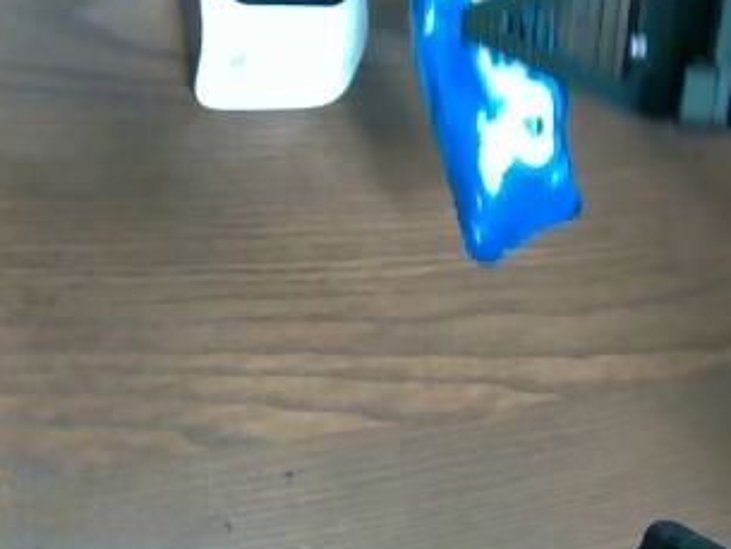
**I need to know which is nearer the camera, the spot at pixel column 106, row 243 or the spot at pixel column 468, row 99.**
The spot at pixel column 468, row 99 is the nearer one.

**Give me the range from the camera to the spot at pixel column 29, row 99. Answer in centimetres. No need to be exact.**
Estimated at 39 centimeters.

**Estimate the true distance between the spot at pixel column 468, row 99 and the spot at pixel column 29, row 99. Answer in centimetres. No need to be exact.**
roughly 23 centimeters

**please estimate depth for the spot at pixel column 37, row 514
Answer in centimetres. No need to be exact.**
Approximately 33 centimeters.

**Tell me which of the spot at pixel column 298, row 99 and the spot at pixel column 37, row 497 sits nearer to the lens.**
Going with the spot at pixel column 37, row 497.

